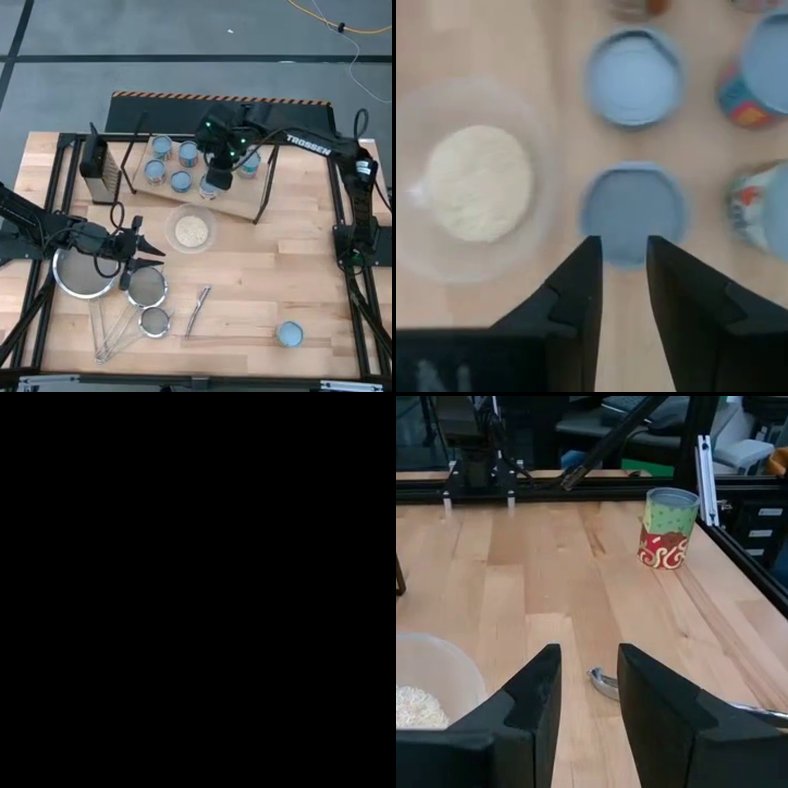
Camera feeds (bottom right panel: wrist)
<question>How far forward is the lone can at (667, 527), measured from the fingertips along where the gripper points?</question>
<answer>324 millimeters.</answer>
<question>How much lateral travel brings the tool tip in line with the lone can at (667, 527)?</question>
<answer>Right 122 millimeters.</answer>
